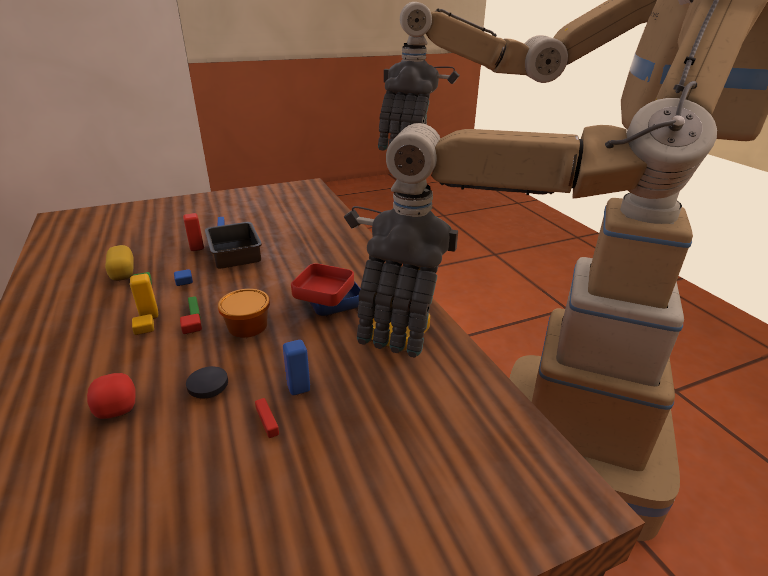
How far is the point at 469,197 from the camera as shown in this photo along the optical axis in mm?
3678

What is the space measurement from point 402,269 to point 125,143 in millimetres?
1791

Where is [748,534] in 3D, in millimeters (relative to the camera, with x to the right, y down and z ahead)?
(1055, 714, 1424)

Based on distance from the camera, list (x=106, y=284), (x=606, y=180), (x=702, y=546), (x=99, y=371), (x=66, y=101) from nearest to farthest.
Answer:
(x=606, y=180) < (x=99, y=371) < (x=106, y=284) < (x=702, y=546) < (x=66, y=101)

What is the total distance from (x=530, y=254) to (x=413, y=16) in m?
1.997

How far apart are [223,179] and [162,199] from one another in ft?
7.508

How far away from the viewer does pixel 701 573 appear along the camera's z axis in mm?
1327

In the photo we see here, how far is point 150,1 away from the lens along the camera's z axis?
1846 mm

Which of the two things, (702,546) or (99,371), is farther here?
(702,546)

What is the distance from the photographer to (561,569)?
55.0cm

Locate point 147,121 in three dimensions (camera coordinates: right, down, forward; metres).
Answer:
(-0.979, -0.689, 2.035)

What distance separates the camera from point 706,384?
6.442ft

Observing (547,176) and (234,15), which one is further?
(234,15)

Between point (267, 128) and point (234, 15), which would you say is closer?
point (234, 15)

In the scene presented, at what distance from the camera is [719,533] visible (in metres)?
1.425

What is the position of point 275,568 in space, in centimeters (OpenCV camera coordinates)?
(-11.8, 30.4, 53.4)

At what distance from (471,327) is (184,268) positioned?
4.826ft

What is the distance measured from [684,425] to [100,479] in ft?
6.122

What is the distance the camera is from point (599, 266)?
3.940 feet

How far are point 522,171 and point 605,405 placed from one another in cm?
88.7

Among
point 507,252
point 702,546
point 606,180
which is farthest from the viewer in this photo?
point 507,252

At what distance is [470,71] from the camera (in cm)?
395.7

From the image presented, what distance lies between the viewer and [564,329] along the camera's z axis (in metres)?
1.297
